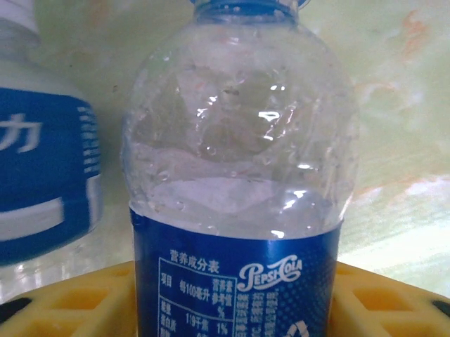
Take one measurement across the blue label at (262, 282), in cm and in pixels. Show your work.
Real size ≈ 4.6 cm
Edges: (137, 273), (331, 287)
Size in pixels = sqrt((331 - 137)^2 + (287 - 273)^2) = 195 px
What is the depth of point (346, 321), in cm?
6.1
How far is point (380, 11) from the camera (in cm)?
9.9
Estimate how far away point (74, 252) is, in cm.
12.9
